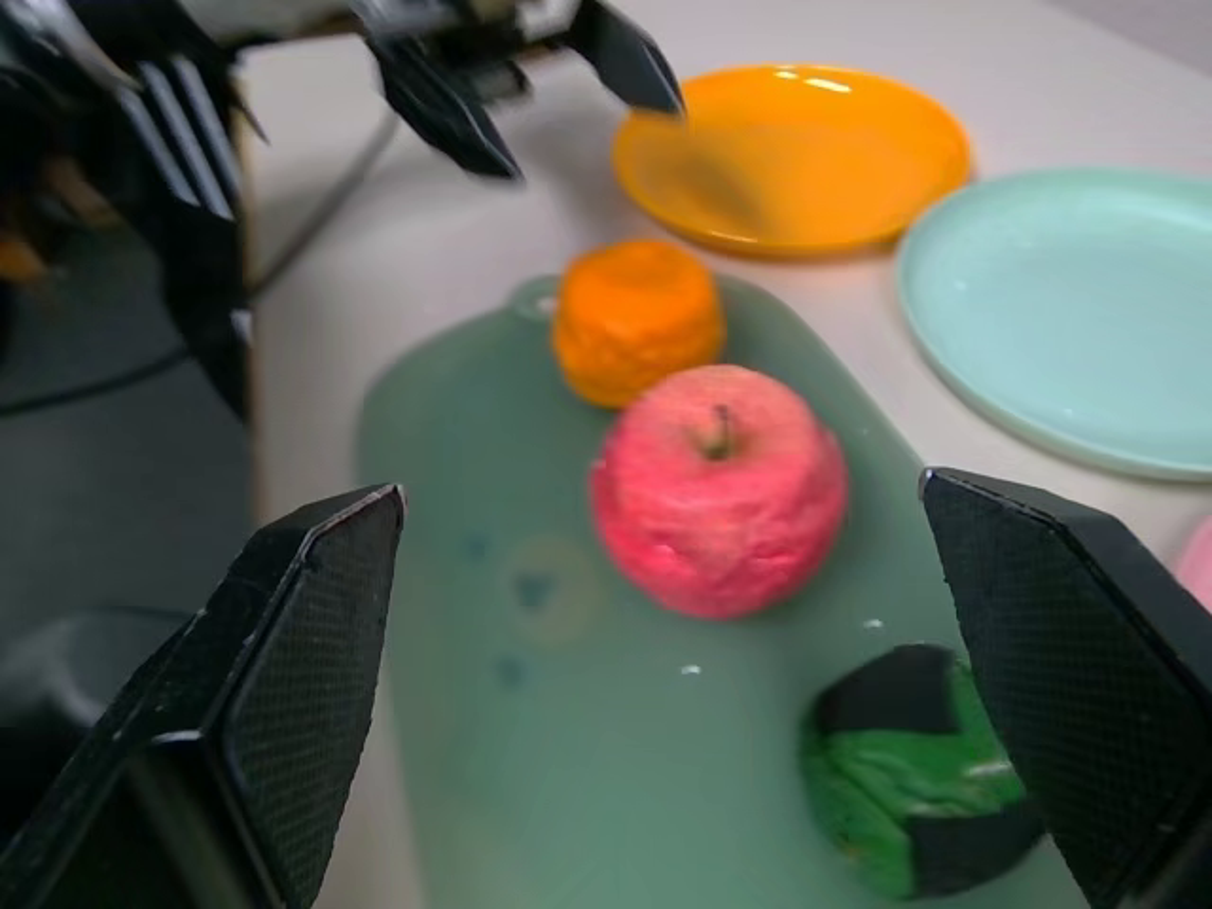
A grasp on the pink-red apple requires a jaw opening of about 3 in.
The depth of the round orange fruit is 11 in.
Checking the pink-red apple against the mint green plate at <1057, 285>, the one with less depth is the pink-red apple.
